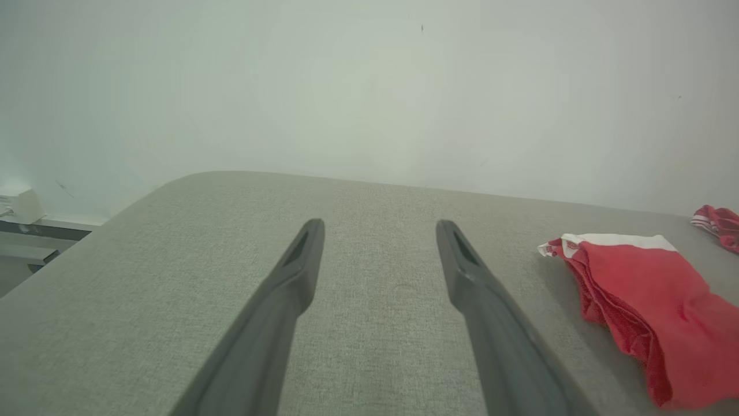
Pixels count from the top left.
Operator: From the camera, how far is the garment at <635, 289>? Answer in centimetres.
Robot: around 22.4 cm
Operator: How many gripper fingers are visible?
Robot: Two
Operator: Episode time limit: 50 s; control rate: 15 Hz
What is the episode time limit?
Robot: 50 s
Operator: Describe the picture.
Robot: A gripper with two dark fingers is over a plain grey-beige surface, with crumpled red cloth on the right and a pale wall behind.
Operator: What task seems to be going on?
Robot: Probably handling or folding cloth
